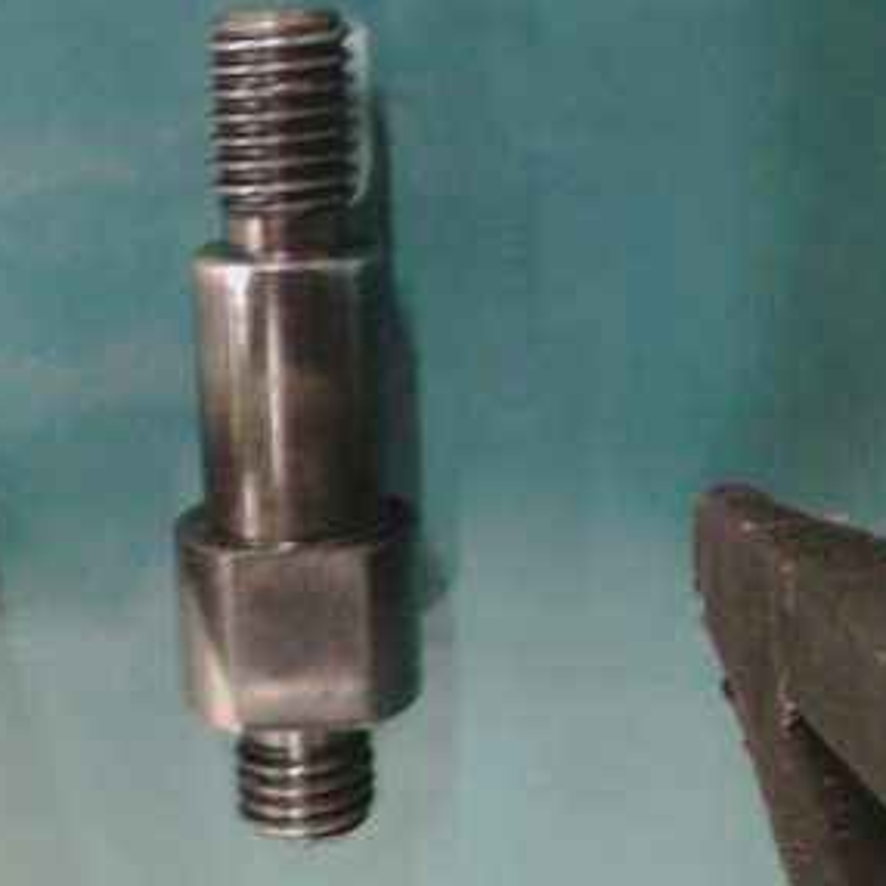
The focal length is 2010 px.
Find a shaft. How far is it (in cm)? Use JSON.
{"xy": [289, 478], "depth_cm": 14.7}
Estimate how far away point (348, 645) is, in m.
0.148
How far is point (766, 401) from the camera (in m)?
0.162
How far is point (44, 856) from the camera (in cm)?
16.9
